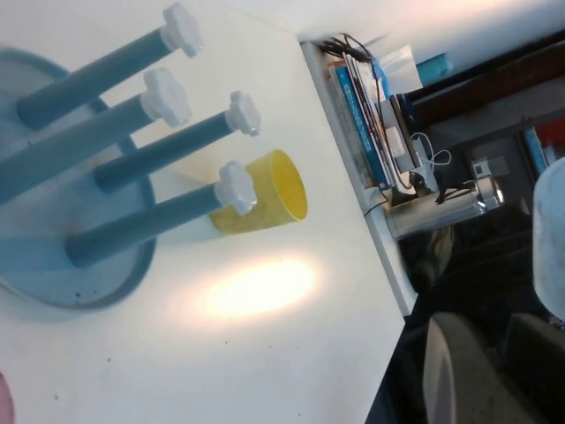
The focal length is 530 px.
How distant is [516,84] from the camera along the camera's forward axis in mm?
2877

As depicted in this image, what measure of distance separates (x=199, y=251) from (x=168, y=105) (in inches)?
10.16

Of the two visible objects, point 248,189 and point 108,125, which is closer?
point 108,125

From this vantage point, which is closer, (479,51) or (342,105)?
(342,105)

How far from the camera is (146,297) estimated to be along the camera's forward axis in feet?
1.39

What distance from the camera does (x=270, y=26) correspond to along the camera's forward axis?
39.29 inches

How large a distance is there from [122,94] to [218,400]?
28.9cm

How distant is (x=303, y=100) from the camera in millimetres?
1019

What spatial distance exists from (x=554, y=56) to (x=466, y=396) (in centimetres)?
312.1

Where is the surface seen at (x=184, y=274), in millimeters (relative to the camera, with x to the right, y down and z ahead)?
(-86, 50, 480)

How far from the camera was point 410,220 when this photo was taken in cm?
129.0

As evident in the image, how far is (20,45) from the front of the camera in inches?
15.69

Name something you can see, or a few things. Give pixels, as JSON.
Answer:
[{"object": "yellow cup", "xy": [261, 193]}]

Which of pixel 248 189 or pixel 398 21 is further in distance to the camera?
pixel 398 21

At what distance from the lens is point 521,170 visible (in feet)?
9.53

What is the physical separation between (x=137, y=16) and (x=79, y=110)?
0.635 ft

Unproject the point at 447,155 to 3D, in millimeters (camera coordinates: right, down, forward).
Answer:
(895, -337, 2860)

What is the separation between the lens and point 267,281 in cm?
61.8
